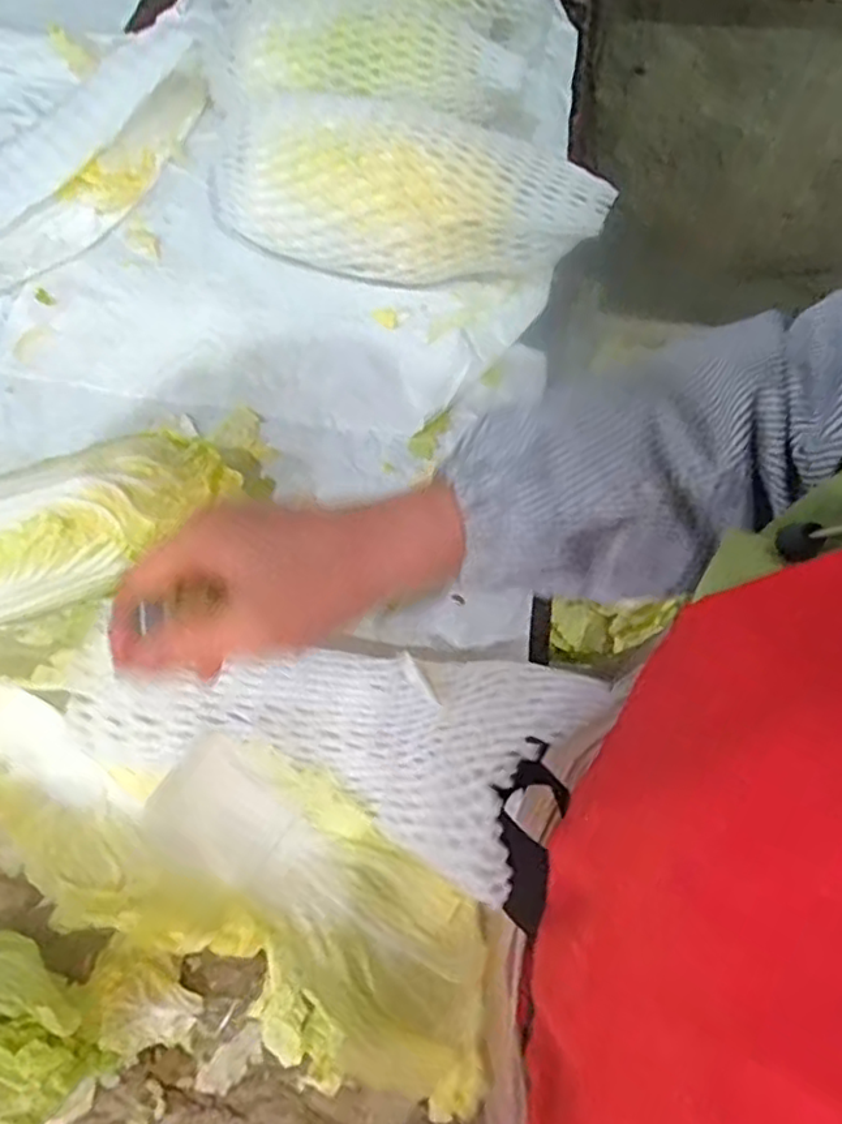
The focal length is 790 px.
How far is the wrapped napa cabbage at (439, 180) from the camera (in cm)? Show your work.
Endpoints: (227, 139), (600, 231)
Real size ~ 28.3 cm
Size in pixels = sqrt((600 - 227)**2 + (231 - 139)**2) = 384 px
Depth = focal length * real size / size in pixels = 790 * 28.3 / 384 = 58.2 cm
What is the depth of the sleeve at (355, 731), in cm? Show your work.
Endpoints: (70, 705), (511, 873)
Real size ~ 24.0 cm
Size in pixels = sqrt((511 - 70)**2 + (873 - 705)**2) = 472 px
Depth = focal length * real size / size in pixels = 790 * 24.0 / 472 = 40.2 cm
